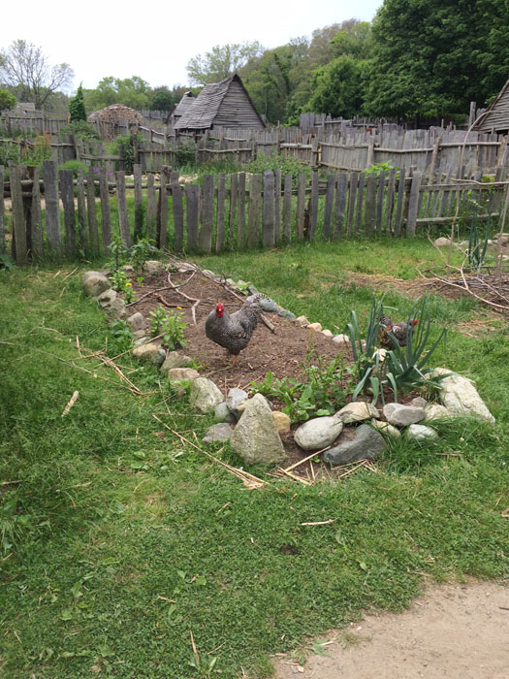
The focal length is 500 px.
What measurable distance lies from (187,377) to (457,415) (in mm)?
2056

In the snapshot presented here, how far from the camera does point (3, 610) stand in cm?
231

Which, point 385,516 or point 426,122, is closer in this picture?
point 385,516

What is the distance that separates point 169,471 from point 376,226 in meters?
7.75

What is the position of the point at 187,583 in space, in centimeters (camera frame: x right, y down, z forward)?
(-33, 119, 247)

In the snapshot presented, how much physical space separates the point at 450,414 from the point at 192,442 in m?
1.87

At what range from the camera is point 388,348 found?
4.46m

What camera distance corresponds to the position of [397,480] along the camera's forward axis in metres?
3.20

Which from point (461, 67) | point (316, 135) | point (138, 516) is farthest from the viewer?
point (461, 67)

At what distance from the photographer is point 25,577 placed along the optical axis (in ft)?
8.15

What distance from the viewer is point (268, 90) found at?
56.4m

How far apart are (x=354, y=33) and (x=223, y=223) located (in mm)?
66937

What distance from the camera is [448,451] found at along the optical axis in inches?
137

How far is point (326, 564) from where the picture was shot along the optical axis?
262 cm

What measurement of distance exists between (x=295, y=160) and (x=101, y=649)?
14774mm

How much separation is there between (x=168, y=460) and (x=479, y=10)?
39221 millimetres

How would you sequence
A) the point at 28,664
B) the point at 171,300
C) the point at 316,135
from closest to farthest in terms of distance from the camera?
the point at 28,664 → the point at 171,300 → the point at 316,135

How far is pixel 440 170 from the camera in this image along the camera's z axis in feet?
40.7

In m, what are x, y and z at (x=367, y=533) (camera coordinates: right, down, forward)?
(0.63, 1.08, 2.82)

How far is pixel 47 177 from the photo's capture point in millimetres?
6992

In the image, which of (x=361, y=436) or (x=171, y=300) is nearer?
(x=361, y=436)

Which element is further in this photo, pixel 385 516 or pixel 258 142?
pixel 258 142

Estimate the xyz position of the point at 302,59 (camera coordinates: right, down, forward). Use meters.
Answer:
(6.22, -36.63, 66.06)
